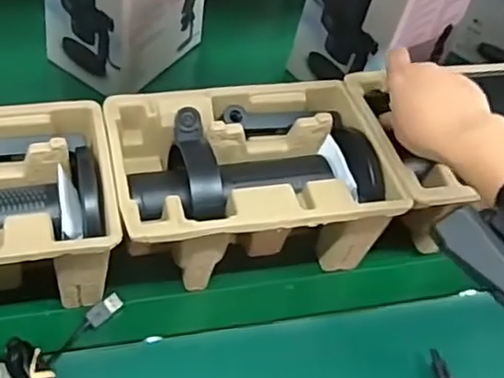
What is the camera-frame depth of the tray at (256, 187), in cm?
53.6
